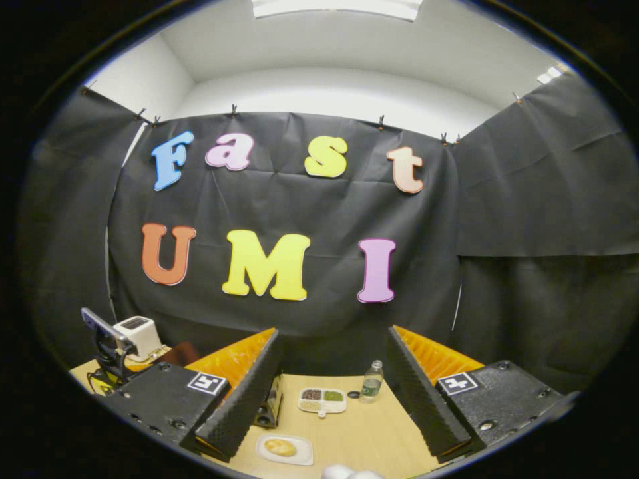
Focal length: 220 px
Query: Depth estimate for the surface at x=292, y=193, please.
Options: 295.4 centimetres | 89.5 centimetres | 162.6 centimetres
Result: 89.5 centimetres
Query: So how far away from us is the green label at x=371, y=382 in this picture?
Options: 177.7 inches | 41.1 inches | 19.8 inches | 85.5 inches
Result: 19.8 inches
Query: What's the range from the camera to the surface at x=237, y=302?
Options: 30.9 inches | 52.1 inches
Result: 30.9 inches
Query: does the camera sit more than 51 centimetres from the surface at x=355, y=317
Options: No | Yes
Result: Yes
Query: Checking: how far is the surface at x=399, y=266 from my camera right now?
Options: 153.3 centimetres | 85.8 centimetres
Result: 85.8 centimetres
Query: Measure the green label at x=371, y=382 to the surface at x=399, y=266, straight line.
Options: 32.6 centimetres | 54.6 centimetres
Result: 54.6 centimetres
